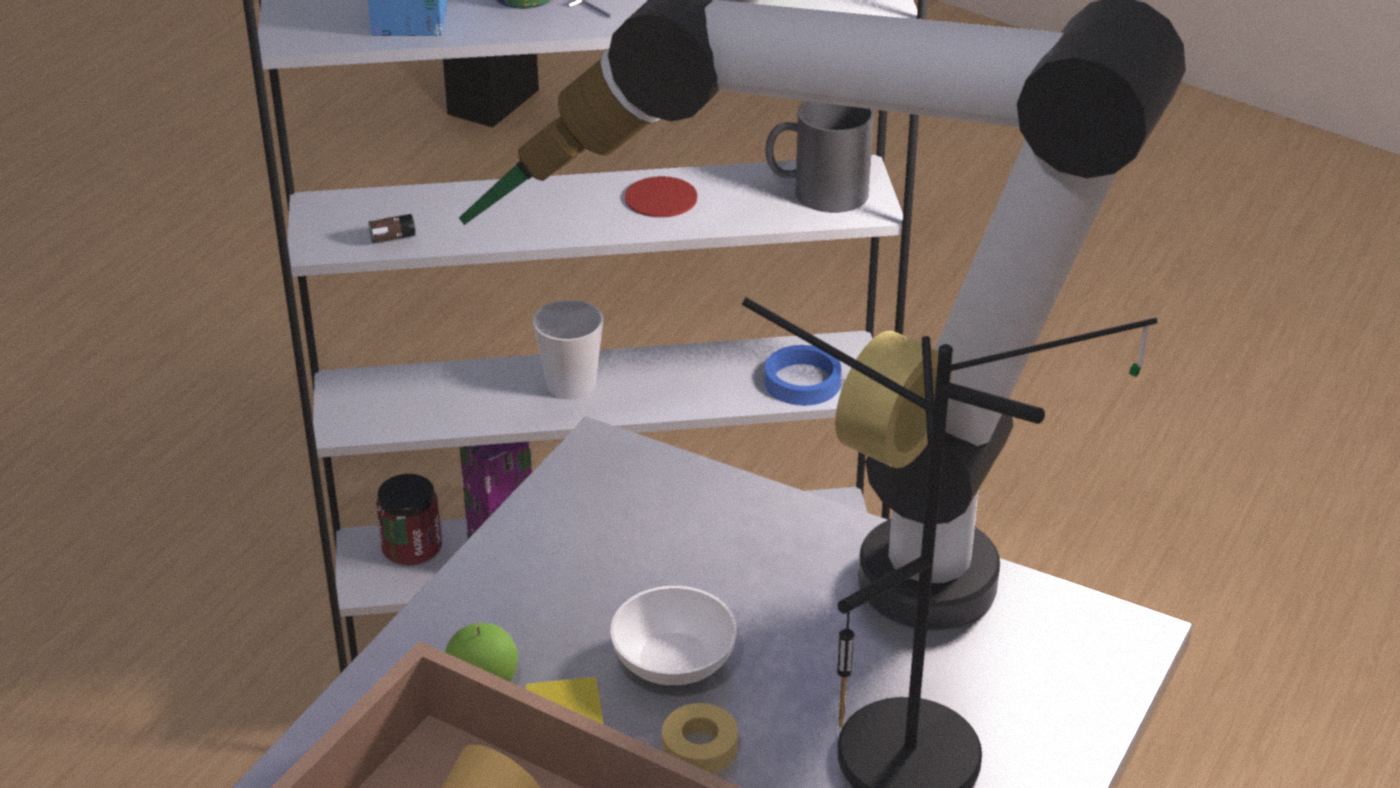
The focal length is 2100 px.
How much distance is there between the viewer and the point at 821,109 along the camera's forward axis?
8.101 ft

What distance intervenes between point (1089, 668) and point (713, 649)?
34.2 cm

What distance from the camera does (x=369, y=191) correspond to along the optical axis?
2.496 m

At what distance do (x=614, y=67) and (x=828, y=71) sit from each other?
21.1 cm

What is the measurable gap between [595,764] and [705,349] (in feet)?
3.301

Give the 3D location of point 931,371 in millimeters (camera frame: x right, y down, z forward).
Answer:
(184, -18, 1668)

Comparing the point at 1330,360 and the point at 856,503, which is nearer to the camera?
the point at 856,503

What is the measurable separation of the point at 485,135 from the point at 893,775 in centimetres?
260.9

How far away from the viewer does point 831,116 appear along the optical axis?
2478 millimetres

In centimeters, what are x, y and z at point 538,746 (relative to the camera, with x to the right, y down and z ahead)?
(-13.8, 30.1, 179.1)

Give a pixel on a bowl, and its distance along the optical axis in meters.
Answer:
[673, 634], 1.935 meters

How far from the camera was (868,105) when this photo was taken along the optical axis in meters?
1.728

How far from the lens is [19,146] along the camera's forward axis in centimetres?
414.7

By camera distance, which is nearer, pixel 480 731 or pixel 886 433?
pixel 886 433

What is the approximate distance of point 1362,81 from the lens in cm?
410.0

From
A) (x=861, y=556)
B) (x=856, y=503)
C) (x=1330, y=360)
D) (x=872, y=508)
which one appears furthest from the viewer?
(x=1330, y=360)

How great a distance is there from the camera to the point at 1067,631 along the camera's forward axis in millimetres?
1944

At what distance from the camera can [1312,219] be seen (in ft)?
12.926
